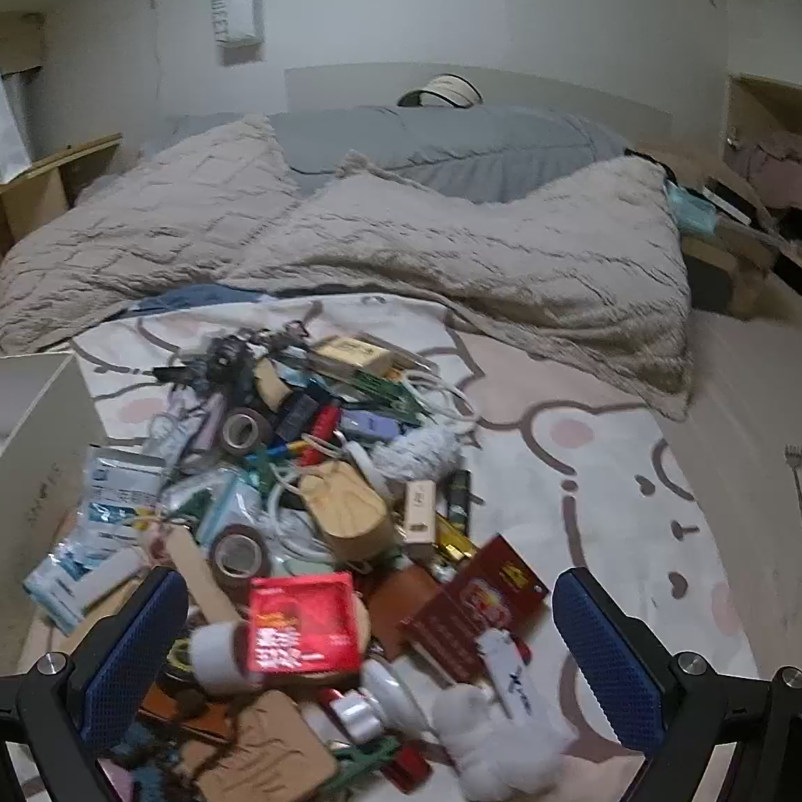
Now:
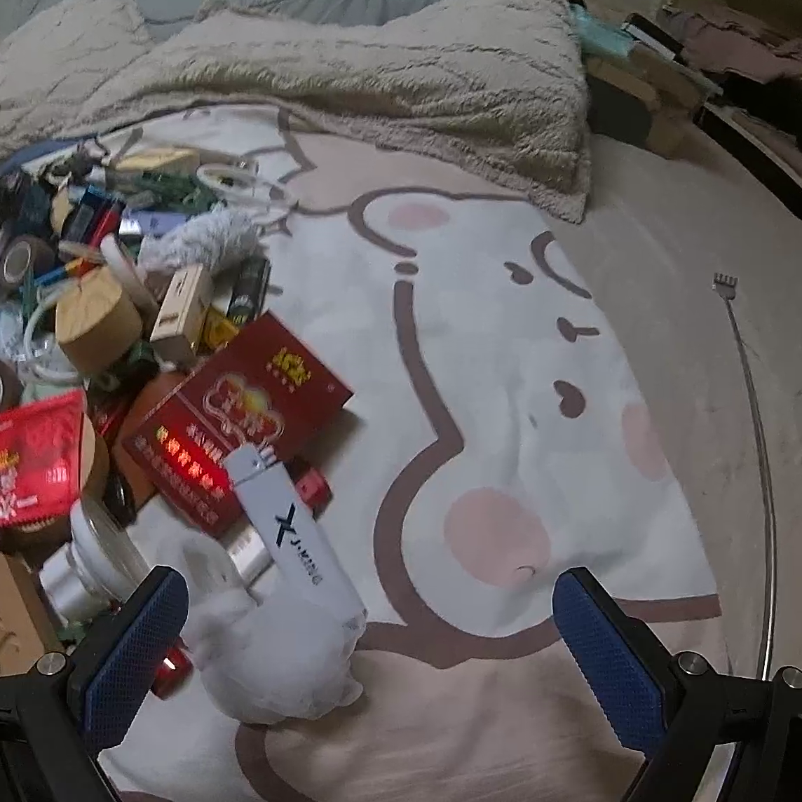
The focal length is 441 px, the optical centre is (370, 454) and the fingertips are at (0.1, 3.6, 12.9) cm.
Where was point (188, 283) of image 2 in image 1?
[426, 497]
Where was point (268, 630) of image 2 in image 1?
[513, 743]
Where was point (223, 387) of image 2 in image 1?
[473, 588]
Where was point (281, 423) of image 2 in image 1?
[508, 613]
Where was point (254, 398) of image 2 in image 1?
[492, 596]
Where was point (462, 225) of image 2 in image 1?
[603, 441]
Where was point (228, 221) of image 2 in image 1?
[443, 439]
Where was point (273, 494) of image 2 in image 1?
[507, 660]
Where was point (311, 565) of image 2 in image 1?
[526, 703]
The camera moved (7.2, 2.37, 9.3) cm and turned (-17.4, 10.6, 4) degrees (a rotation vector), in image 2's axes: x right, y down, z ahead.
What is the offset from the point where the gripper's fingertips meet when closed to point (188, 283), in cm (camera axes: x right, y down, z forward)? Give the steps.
Match in image 1: (426, 497)
Lens distortion: too large to triangulate
Depth: about 19.3 cm
Right of the camera: about -9.0 cm
Down from the camera: about -8.5 cm
Offset = (right, down, depth) - fingertips = (-9.0, -8.5, 19.3) - (0.1, 3.6, 12.9) = (-9.1, -12.1, 6.4) cm
Between the fingers? no
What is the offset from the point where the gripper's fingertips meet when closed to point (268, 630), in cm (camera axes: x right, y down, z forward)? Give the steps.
Match in image 1: (513, 743)
Lens distortion: too large to triangulate
Depth: about 12.4 cm
Right of the camera: about -3.1 cm
Down from the camera: about 5.4 cm
Offset = (right, down, depth) - fingertips = (-3.1, 5.4, 12.4) - (0.1, 3.6, 12.9) = (-3.2, 1.8, -0.5) cm
Between the fingers? maybe
